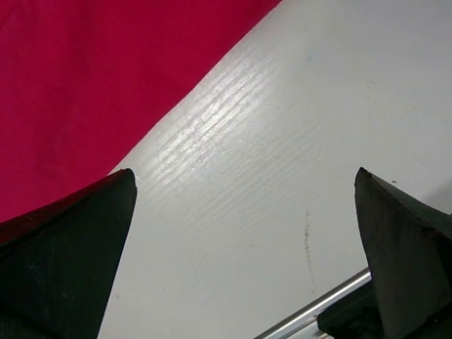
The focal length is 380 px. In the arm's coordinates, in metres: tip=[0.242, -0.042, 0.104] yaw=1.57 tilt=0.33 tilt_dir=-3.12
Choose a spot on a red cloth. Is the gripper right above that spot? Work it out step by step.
Red cloth: at (85, 12)
Going straight down, the gripper lands at: (250, 80)
Gap right in the picture ≈ -0.089 m
Gap up in the picture ≈ 0.043 m
Picture right, in the arm's axes = (cos(yaw), sin(yaw)) = (cos(1.57), sin(1.57)) = (0.001, 1.000)
Picture up, in the arm's axes = (-sin(yaw), cos(yaw)) = (-1.000, 0.001)
Move = gap right × picture right + gap up × picture up = -0.089 × (0.001, 1.000) + 0.043 × (-1.000, 0.001) = (-0.043, -0.089) m
New position = tip + move = (0.242, -0.042) + (-0.043, -0.089) = (0.199, -0.131) m
Distance to move = √((-0.043)² + (-0.089)²) = 0.099 m
Lined up (within 0.02 m)? 0.099 ≥ 0.02, so no
